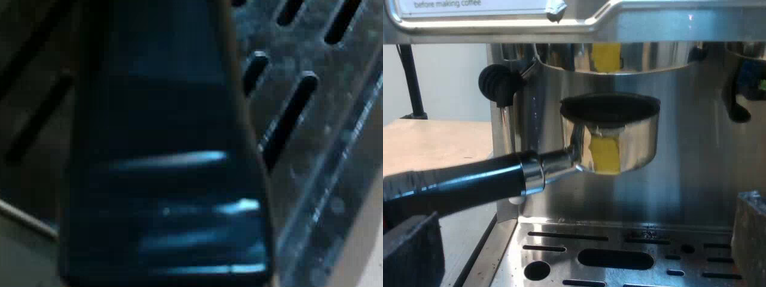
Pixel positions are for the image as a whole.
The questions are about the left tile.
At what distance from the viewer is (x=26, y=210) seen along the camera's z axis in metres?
0.20

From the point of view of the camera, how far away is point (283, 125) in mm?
218

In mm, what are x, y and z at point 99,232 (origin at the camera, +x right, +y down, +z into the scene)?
(-11, 11, 88)

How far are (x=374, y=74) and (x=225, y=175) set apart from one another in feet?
0.47

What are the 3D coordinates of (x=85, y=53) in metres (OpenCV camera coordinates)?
(-0.015, -0.013, 0.105)

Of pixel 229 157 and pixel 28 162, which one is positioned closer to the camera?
pixel 229 157

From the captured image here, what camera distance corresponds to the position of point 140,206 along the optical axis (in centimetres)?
9.1

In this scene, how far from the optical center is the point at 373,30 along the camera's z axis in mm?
233

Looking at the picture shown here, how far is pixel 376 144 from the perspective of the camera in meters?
0.22

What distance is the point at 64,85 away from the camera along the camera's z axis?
0.22m

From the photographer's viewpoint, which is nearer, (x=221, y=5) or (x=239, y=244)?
(x=239, y=244)

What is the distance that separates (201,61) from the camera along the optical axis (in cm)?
10.3

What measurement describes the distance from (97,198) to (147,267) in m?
0.01

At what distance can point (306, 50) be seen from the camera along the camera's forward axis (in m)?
0.23

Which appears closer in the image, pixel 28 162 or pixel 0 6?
pixel 28 162

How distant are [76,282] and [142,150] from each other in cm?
1.9
